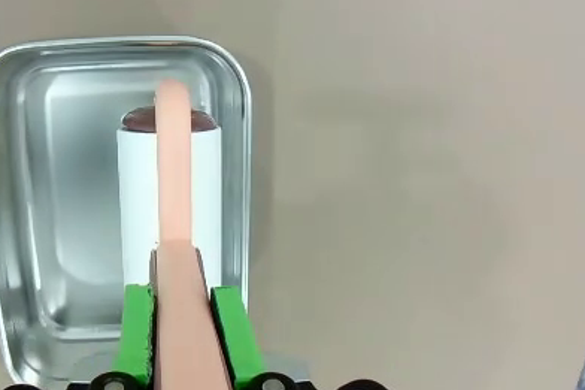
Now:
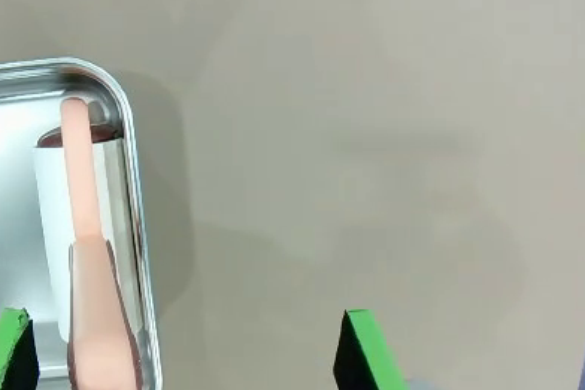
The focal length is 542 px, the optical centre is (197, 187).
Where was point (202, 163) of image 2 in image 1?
[285, 142]
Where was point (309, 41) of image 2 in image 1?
[391, 37]
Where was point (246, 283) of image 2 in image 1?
[312, 256]
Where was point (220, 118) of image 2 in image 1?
[305, 102]
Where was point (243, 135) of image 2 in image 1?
[325, 119]
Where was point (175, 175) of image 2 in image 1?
[259, 152]
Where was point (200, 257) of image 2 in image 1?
[274, 230]
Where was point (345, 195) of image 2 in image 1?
[407, 181]
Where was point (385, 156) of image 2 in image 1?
[445, 149]
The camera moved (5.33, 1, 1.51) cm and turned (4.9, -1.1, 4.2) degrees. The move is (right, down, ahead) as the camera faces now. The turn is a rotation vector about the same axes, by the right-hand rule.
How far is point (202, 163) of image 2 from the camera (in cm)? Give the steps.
Match in image 1: (285, 142)
Lens distortion: small
Corrected for the turn = (285, 142) rotated by (-4.9, 1.1, -4.2) degrees = (294, 182)
Disparity in x = 294 - 202 = 92 px
Pixels from centre = 294 - 197 = 97 px
Depth = (focal length * move right - pixels from centre * move ahead) / disparity = (542 * 5.33 - 97 * 1.51) / 92 = (2888.86 - 146.47) / 92 = 2742.39 / 92 = 29.8 cm
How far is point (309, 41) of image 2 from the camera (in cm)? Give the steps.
Match in image 1: (391, 37)
Lens distortion: too large to triangulate
Depth by eye ~ 29.1 cm
